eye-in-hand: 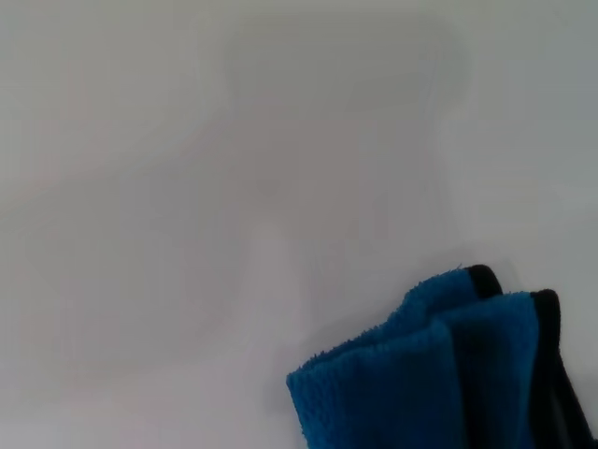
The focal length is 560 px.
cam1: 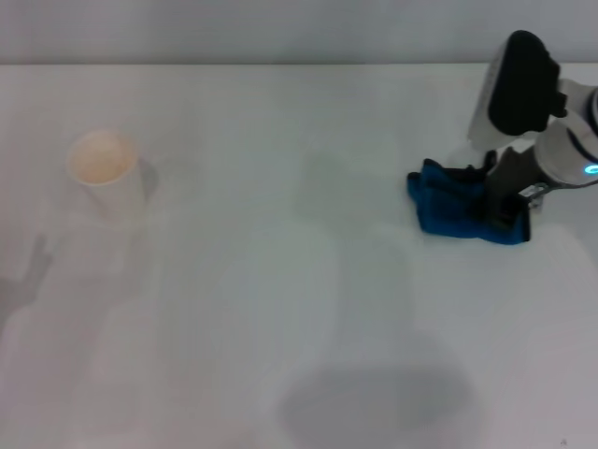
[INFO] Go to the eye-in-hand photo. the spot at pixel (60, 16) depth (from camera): 230 mm
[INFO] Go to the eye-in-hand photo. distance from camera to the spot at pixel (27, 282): 209 mm
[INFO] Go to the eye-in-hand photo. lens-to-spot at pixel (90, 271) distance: 210 mm
